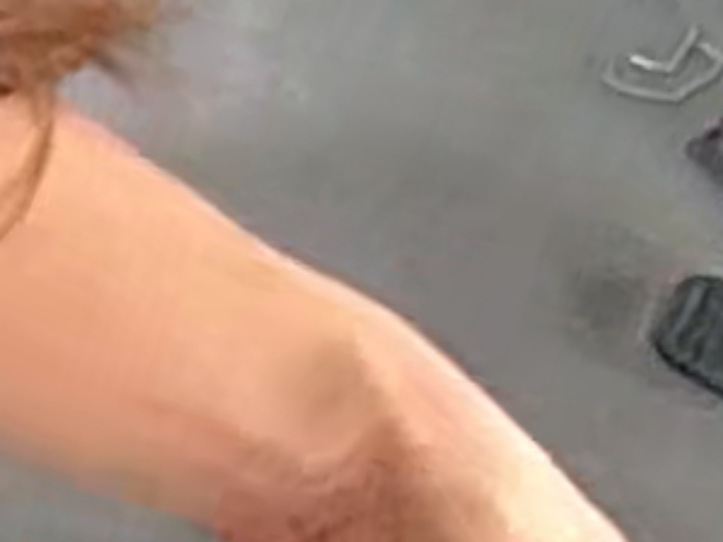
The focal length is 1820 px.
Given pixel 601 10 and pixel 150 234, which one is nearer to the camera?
pixel 150 234

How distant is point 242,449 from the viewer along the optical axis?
12.24 inches

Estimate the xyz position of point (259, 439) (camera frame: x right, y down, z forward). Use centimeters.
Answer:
(-1.7, 2.9, 31.0)

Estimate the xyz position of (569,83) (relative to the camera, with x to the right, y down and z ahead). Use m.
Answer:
(0.061, -0.055, 0.528)

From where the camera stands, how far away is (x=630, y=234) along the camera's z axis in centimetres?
49.3

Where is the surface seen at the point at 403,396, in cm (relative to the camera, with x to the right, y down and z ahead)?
(0.7, 2.1, 30.9)

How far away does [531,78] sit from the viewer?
20.85 inches

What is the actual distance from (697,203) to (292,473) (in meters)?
0.226

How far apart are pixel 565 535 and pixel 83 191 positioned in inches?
3.91

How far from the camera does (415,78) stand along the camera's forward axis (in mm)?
531

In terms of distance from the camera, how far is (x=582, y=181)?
505 millimetres

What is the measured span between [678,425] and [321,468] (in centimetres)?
18.0

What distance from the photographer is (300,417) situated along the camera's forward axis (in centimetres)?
31.0

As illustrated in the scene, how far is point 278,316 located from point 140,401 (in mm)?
27

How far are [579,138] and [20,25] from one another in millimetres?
249

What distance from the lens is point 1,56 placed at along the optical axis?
0.957ft

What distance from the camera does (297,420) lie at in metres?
0.310

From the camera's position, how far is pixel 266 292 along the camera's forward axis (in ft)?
1.011

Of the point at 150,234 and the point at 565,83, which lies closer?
the point at 150,234

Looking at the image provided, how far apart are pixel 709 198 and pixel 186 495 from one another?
23.4 centimetres
